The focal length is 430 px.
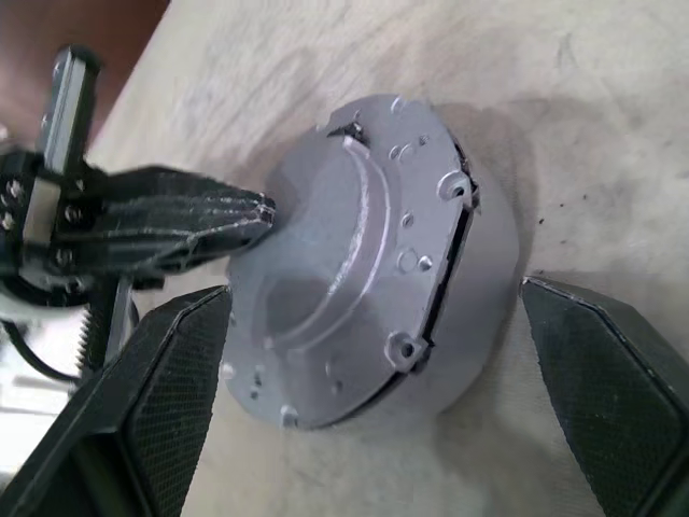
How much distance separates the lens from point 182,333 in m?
0.07

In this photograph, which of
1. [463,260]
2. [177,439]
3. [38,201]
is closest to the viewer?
[177,439]

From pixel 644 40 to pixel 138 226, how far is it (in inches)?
5.53

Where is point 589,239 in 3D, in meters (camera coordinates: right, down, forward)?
(0.058, -0.004, 0.098)

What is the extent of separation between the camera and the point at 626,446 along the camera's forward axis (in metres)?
0.06

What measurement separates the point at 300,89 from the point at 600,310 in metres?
0.18

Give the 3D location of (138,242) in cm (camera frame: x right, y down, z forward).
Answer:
(-5.8, -0.4, 12.2)

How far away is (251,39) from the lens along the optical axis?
282 mm

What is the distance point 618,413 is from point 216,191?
0.10 meters

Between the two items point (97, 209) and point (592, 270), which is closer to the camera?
point (592, 270)

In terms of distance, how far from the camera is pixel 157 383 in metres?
0.06

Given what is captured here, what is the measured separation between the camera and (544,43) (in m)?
0.12

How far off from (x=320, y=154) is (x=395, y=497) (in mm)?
97

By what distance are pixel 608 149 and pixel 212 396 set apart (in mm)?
105

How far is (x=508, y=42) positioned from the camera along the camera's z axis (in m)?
0.13

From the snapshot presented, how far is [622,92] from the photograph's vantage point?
0.10 meters

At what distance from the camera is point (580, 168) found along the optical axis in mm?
104

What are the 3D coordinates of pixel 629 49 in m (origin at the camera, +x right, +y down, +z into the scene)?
(0.072, -0.052, 0.104)

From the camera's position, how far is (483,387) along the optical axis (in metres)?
0.10

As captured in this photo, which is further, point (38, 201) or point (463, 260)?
point (38, 201)

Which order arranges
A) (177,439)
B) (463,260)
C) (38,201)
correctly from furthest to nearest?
(38,201) > (463,260) > (177,439)

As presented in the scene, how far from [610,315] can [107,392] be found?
0.265 feet
